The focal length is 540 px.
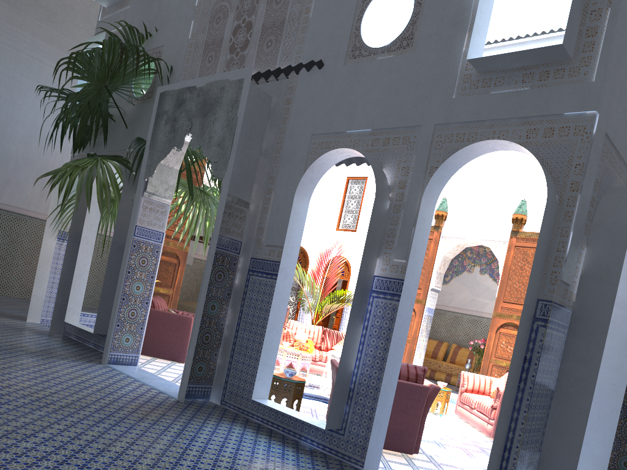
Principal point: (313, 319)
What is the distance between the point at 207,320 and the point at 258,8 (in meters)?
2.50

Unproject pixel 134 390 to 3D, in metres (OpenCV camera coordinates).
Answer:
(-1.27, 0.51, 3.82)

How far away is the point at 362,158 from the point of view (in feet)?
13.9

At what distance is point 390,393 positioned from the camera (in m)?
2.94

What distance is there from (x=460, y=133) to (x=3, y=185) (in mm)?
7769

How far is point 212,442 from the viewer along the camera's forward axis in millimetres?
2956

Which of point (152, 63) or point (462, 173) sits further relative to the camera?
point (462, 173)

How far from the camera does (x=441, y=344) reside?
1026cm

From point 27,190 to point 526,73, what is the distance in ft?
26.5

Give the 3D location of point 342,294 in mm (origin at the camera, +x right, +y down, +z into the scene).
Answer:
(484, -417, 8922)

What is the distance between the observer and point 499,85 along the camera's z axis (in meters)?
2.79

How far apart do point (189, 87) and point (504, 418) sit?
11.2 feet

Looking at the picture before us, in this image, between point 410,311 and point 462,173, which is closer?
point 410,311

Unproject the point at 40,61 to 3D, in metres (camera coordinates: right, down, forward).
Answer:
(-4.23, -4.00, 8.30)

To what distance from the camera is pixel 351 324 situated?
10.1ft

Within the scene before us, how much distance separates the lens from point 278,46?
4000mm

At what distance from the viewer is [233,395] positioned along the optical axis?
3.85 m

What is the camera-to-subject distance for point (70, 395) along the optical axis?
10.9 ft

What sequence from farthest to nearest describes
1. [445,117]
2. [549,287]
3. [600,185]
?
[445,117], [600,185], [549,287]

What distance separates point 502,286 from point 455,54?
484cm

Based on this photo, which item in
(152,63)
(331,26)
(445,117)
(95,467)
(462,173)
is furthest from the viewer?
(462,173)

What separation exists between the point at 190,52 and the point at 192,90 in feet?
2.90

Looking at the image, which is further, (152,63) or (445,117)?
(152,63)
